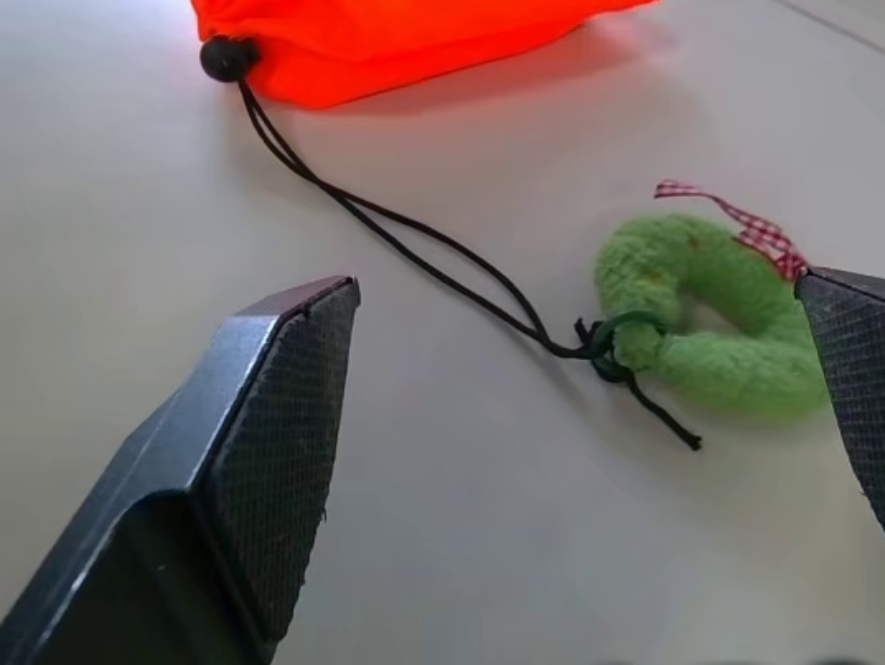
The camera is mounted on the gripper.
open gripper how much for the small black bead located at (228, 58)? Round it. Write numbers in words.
Two centimetres.
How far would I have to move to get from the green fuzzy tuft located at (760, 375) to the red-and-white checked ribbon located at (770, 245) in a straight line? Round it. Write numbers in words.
Five centimetres.
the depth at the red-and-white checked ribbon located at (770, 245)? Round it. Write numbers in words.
Nineteen centimetres.
